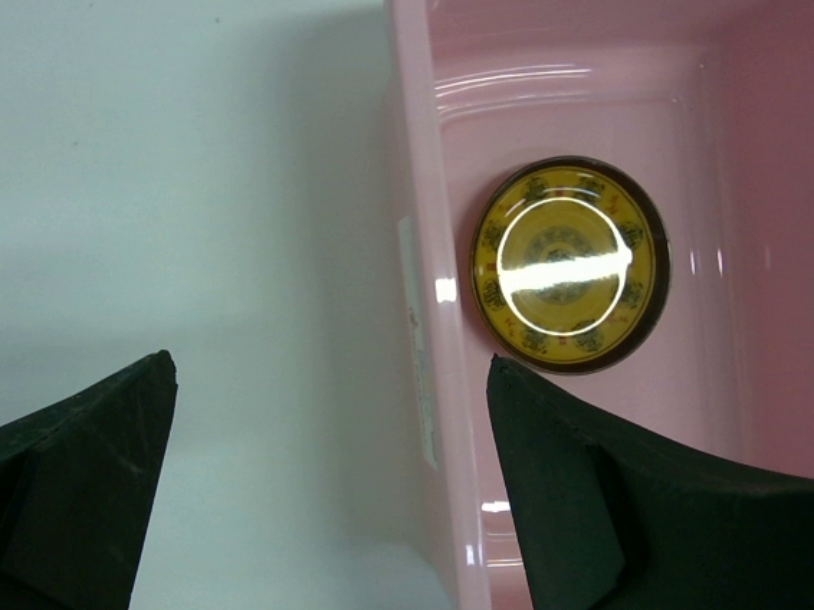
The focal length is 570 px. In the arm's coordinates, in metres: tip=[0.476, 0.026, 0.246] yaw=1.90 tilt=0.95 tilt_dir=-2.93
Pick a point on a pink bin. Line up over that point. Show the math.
Pink bin: at (662, 66)
Spot straight below the gripper: (294, 349)
Offset right in the picture ≈ 0.268 m
Offset up in the picture ≈ 0.203 m
Picture right, in the arm's axes = (cos(yaw), sin(yaw)) = (cos(1.90), sin(1.90)) = (-0.323, 0.946)
Picture up, in the arm's axes = (-sin(yaw), cos(yaw)) = (-0.946, -0.323)
Move = offset right · picture right + offset up · picture up = 0.268 · (-0.323, 0.946) + 0.203 · (-0.946, -0.323) = (-0.279, 0.188) m
Goal = tip + move = (0.476, 0.026) + (-0.279, 0.188) = (0.197, 0.214) m
Distance to move = √((-0.279)² + 0.188²) = 0.336 m
Already lined up (within 0.02 m)? 0.336 ≥ 0.02, so no
